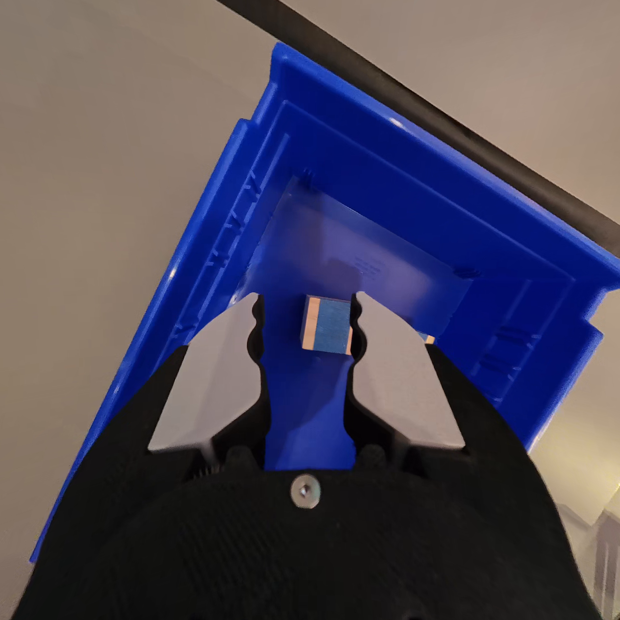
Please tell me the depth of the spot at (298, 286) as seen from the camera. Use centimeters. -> I'd estimate 22.4 centimeters.
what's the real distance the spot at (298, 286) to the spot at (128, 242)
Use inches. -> roughly 5.6 inches
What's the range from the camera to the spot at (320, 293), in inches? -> I'd estimate 8.9 inches.
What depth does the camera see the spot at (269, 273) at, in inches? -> About 8.7 inches from the camera.
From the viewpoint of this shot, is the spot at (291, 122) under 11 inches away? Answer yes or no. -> yes
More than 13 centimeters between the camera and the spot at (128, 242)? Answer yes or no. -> yes
